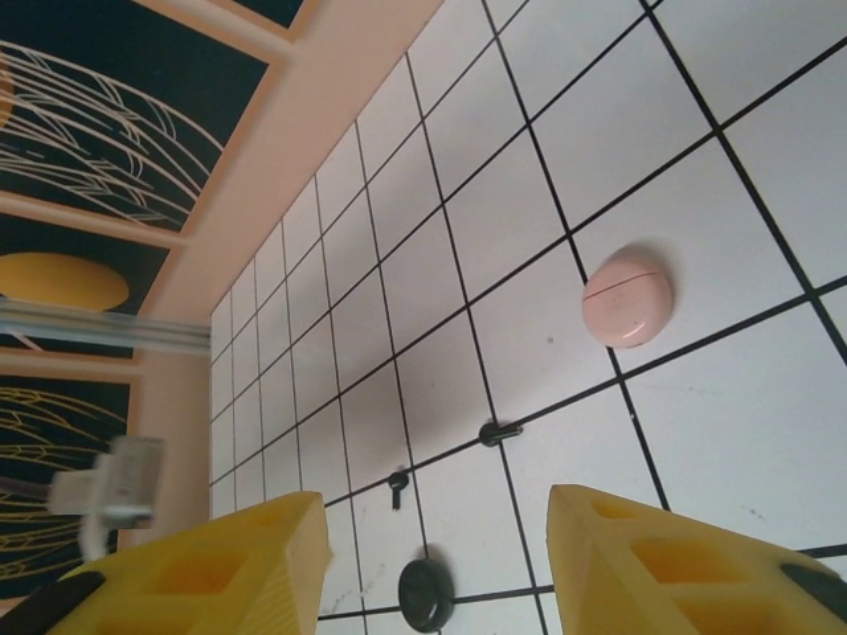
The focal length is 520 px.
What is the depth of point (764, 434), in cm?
23.5
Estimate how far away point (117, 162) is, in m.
0.600
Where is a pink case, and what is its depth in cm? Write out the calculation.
Position in the image: (627, 295)
Endpoints: (599, 269), (661, 330)
Size in the image = √((661 - 599)² + (330 - 269)²) = 87 px
True size ≈ 4.8 cm
Depth = focal length · true size / size in the image = 520 · 4.8 / 87 = 28.7 cm
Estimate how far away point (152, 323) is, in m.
0.921
